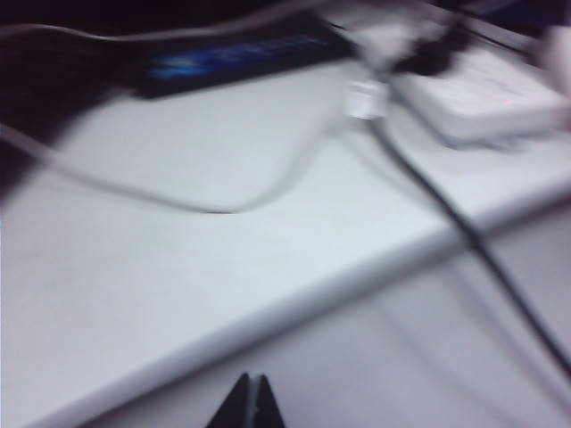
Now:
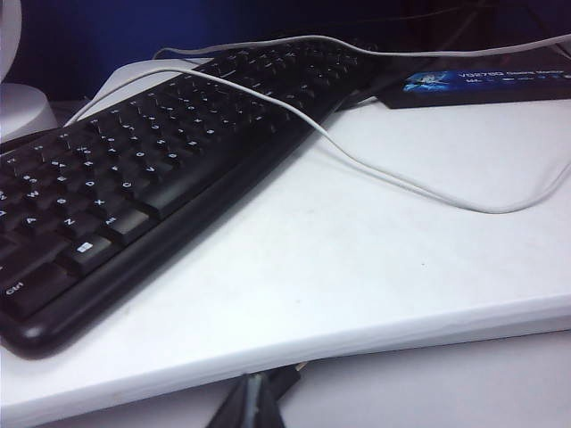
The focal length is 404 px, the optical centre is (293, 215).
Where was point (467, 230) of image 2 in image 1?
[210, 241]
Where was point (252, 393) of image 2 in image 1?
on the gripper
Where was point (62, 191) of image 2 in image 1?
out of view
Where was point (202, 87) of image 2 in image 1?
out of view
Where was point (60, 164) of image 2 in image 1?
out of view
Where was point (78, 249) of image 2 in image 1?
out of view
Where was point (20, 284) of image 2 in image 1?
out of view
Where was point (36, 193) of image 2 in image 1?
out of view
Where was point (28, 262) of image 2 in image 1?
out of view
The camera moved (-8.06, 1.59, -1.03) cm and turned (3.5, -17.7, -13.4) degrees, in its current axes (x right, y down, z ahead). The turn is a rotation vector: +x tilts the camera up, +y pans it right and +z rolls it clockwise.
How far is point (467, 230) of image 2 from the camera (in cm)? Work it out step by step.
Same point in image 1: (210, 241)
Lens distortion: small
Without the rotation = (210, 241) rotated by (-3.5, 17.7, 13.4) degrees = (328, 260)
Shift in x = 328 - 467 = -139 px
Pixels from centre = 328 - 293 = 35 px
Depth = (focal length * move right - pixels from centre * move ahead) / shift = (404 * (-8.06) - 35 * (-1.03)) / (-139) = (-3256.24 - (-36.05)) / (-139) = -3220.19 / (-139) = 23.2 cm
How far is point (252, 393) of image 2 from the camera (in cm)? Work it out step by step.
Same point in image 1: it moves with the camera, so can't triangulate
Depth ≈ 9.1 cm
